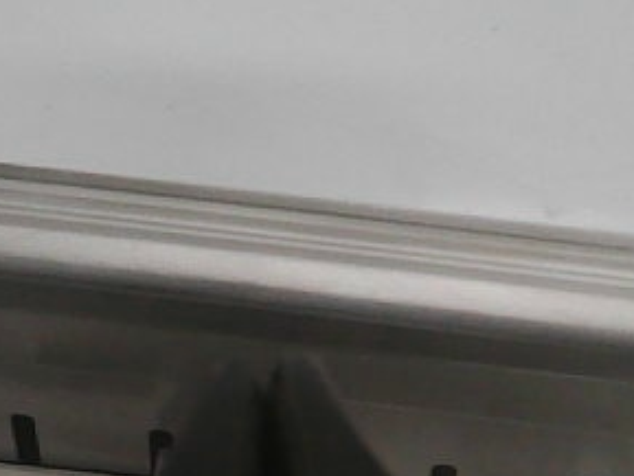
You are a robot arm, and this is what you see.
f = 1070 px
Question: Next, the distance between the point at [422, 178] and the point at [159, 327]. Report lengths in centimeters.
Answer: 6.0

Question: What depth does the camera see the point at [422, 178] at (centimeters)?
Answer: 19.2

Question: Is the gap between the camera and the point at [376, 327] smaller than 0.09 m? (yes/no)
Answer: no

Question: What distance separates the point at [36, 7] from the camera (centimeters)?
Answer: 19.4

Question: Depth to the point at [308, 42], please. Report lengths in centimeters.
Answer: 19.3

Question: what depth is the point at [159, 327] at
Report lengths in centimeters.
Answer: 21.1

